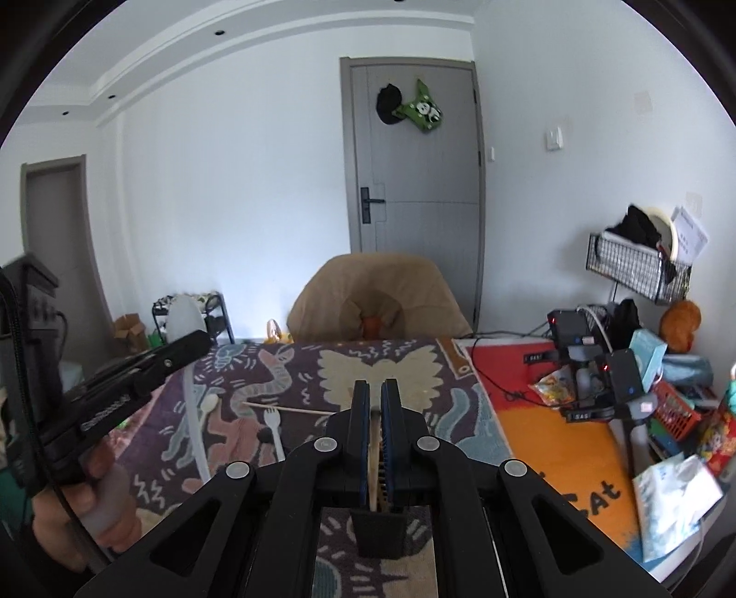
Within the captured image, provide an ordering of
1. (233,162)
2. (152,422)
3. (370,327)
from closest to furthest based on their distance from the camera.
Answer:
(152,422) → (370,327) → (233,162)

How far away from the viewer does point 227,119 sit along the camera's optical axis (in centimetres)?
135.7

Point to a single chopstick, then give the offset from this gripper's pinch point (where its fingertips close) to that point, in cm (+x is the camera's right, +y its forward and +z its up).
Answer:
(288, 409), offset (-14.8, 33.3, -12.5)

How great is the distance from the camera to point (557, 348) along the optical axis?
0.432 m

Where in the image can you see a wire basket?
(635, 271)

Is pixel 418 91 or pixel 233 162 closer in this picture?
pixel 418 91

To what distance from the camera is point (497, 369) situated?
21.34 inches

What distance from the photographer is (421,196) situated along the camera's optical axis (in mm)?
1612

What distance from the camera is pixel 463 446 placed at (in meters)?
0.365

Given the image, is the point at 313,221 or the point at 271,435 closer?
the point at 271,435

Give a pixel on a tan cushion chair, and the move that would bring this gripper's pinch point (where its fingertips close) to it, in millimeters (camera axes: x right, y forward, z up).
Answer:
(377,299), offset (15, 708, 88)

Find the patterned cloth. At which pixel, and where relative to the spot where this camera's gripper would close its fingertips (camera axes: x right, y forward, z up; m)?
[322,368], offset (-0.105, 0.452, -0.072)

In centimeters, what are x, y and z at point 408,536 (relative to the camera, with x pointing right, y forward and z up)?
(4.1, 24.9, -25.0)

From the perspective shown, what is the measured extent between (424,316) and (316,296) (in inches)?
13.38

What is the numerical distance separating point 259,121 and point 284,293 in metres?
1.203

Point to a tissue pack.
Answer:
(672, 502)

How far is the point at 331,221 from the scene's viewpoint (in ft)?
5.524

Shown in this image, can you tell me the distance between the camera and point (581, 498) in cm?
24.4

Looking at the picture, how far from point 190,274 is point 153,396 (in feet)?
5.560

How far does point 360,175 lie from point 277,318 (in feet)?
3.711

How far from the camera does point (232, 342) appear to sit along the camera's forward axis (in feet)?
6.593

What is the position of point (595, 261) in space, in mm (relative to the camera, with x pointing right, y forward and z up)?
(535, 518, 134)

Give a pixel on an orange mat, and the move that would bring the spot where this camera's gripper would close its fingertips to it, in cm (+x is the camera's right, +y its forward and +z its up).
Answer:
(552, 437), offset (28.7, 22.8, -15.7)
